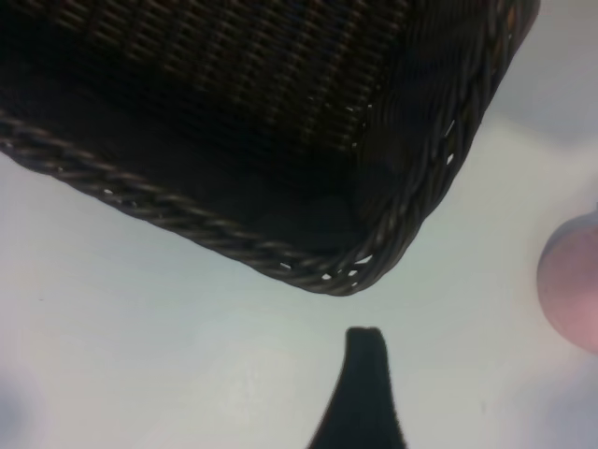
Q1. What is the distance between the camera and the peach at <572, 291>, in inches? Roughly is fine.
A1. roughly 8 in

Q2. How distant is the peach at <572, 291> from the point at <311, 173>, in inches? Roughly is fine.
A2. roughly 5 in

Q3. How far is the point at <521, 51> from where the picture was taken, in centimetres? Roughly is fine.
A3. roughly 22 cm

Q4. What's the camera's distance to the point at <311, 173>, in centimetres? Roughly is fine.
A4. roughly 22 cm

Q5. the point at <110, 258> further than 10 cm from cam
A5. yes

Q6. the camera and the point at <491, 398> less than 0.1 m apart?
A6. no

